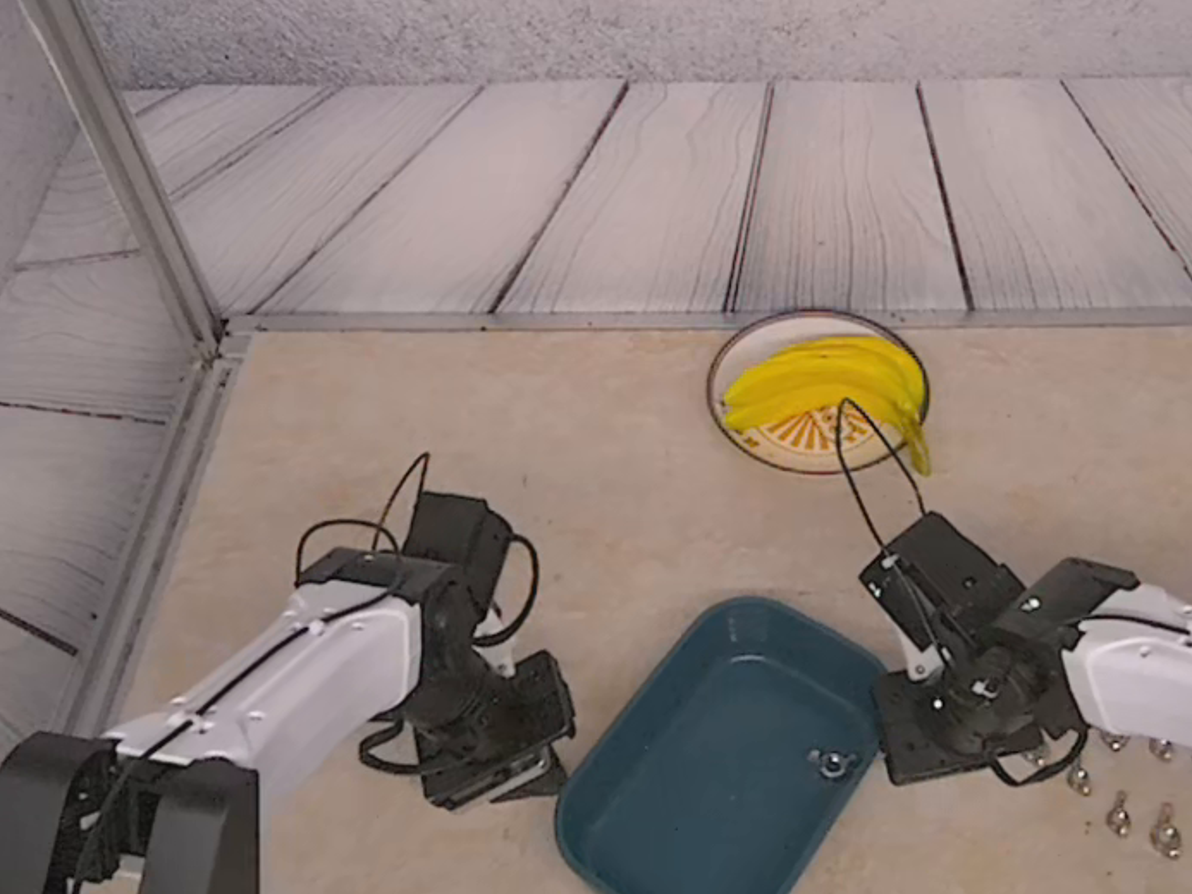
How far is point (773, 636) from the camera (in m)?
0.95
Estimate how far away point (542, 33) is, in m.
1.05
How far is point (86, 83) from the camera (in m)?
1.04
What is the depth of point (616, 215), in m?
1.18
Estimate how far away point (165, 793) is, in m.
0.47
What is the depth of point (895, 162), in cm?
114.2
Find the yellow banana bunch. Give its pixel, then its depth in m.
(876, 375), 1.119 m
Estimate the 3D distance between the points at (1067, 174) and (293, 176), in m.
0.69
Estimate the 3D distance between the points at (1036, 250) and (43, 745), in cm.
95.0
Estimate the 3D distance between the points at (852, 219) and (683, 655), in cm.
45.2
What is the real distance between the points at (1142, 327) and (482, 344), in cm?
62.7
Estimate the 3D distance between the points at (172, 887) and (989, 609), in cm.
43.1
